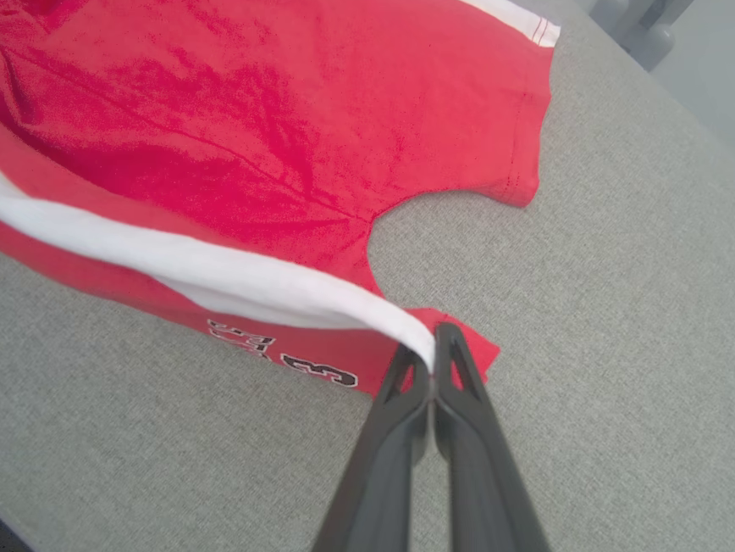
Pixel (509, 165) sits 0.240 m from the camera.
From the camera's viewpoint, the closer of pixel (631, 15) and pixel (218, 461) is pixel (218, 461).
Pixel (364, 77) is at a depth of 0.243 m.
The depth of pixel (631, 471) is 0.207 m.
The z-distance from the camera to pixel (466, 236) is 0.231 m.
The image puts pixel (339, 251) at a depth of 0.217 m.
